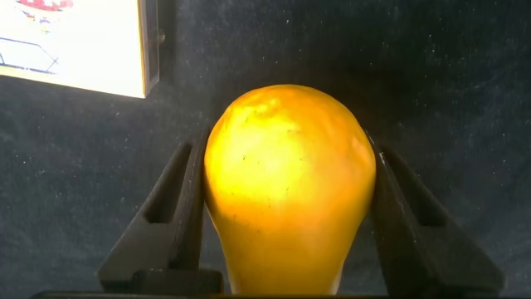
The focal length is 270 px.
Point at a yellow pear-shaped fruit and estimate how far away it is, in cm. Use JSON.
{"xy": [290, 164], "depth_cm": 8.5}
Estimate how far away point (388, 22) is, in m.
0.100
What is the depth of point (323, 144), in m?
0.088
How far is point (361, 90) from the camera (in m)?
0.117
